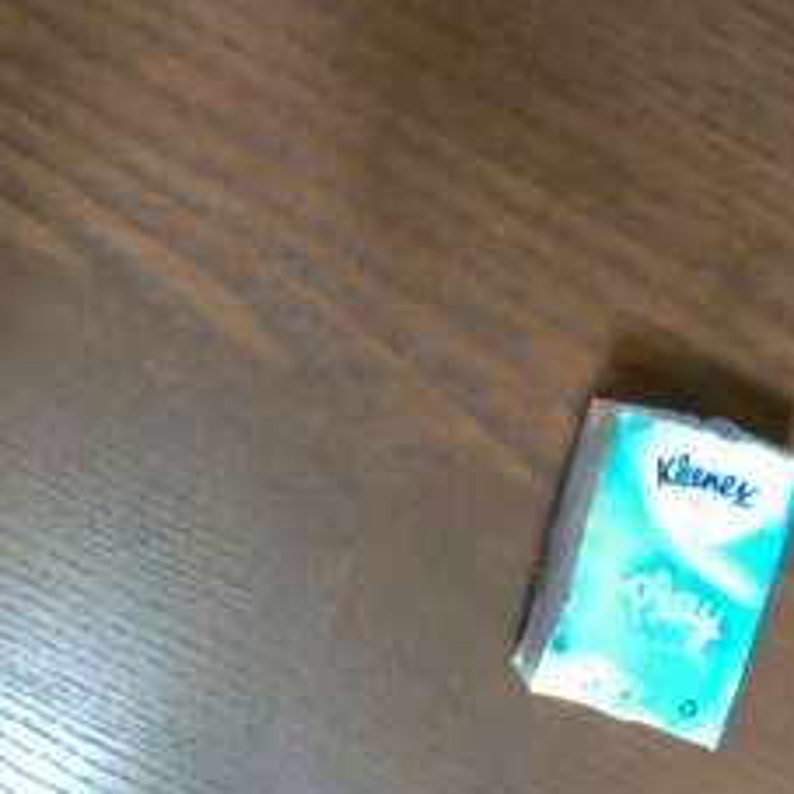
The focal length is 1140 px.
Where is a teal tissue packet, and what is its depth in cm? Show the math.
Location: (683, 491)
Endpoints: (612, 712), (707, 420)
Apparent size = sqrt((707 - 612)**2 + (712 - 420)**2) = 307 px
Actual size ~ 7.5 cm
Depth = focal length * actual size / apparent size = 1140 * 7.5 / 307 = 27.9 cm
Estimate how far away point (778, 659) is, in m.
0.31
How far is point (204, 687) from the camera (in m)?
0.31
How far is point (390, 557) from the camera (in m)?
0.31
